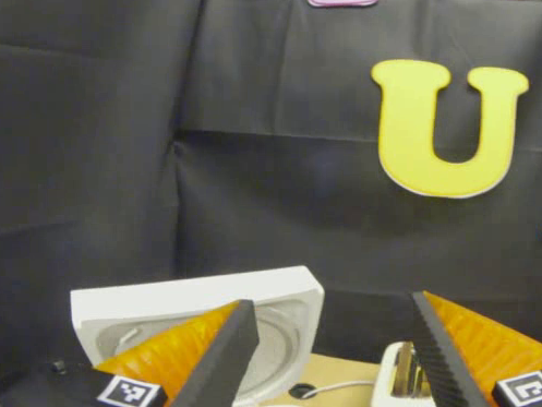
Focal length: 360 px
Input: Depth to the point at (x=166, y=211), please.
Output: ~916 mm.
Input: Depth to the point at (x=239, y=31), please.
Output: ~833 mm.
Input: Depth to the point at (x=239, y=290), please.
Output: ~315 mm.
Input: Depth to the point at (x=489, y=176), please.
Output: ~650 mm.
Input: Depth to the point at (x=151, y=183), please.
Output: ~865 mm.
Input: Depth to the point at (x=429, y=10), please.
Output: ~633 mm.
